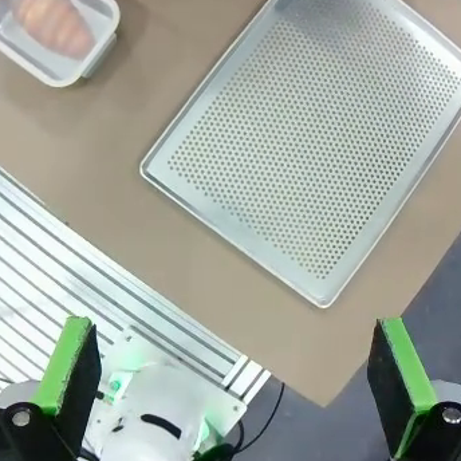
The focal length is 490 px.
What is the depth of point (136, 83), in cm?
62.1
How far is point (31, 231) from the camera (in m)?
0.760
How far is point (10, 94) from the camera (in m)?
0.619
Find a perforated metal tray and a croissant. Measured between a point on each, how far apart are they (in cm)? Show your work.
Perforated metal tray: at (302, 144), depth ≈ 62.4 cm
Croissant: at (48, 15), depth ≈ 57.3 cm
Offset in the image plane ≈ 36.9 cm
Depth offset = 62.4 - 57.3 = 5.1 cm
Total distance = √(offset in the image plane² + depth offset²) = √(36.9² + 5.1²) = 37.3 cm
